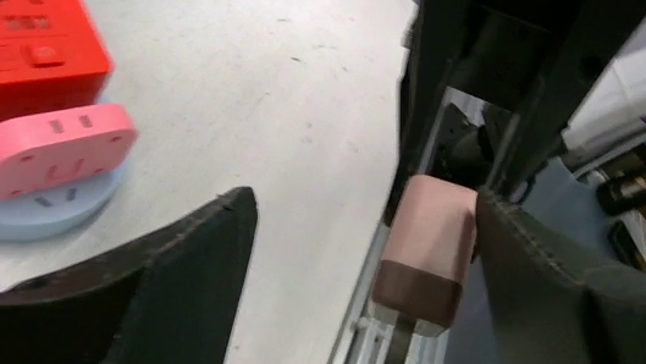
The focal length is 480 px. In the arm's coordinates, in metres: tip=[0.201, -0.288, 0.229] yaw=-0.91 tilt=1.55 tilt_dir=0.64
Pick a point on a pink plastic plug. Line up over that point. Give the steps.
Pink plastic plug: at (55, 148)
Spot straight below the gripper: (131, 342)
Offset right in the image ≈ -0.080 m
Offset up in the image ≈ 0.056 m
Image right, in the arm's axes = (cos(yaw), sin(yaw)) = (cos(-0.91), sin(-0.91)) = (0.614, -0.790)
Image up, in the arm's axes = (-sin(yaw), cos(yaw)) = (0.790, 0.614)
Move = offset right * image right + offset up * image up = -0.080 * (0.614, -0.790) + 0.056 * (0.790, 0.614) = (-0.005, 0.098) m
Goal = tip + move = (0.201, -0.288) + (-0.005, 0.098) = (0.196, -0.190) m
Length of the move = sqrt((-0.005)^2 + 0.098^2) = 0.098 m
Lined up before moving (within 0.02 m)? 0.098 >= 0.02, so no
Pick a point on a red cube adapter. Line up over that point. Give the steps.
Red cube adapter: at (55, 62)
Spot straight below the gripper: (131, 342)
Offset right in the image ≈ -0.096 m
Offset up in the image ≈ 0.091 m
Image right, in the arm's axes = (cos(yaw), sin(yaw)) = (cos(-0.91), sin(-0.91)) = (0.614, -0.790)
Image up, in the arm's axes = (-sin(yaw), cos(yaw)) = (0.790, 0.614)
Move = offset right * image right + offset up * image up = -0.096 * (0.614, -0.790) + 0.091 * (0.790, 0.614) = (0.013, 0.132) m
Goal = tip + move = (0.201, -0.288) + (0.013, 0.132) = (0.214, -0.156) m
Length of the move = sqrt(0.013^2 + 0.132^2) = 0.133 m
Lined up before moving (within 0.02 m)? 0.133 >= 0.02, so no
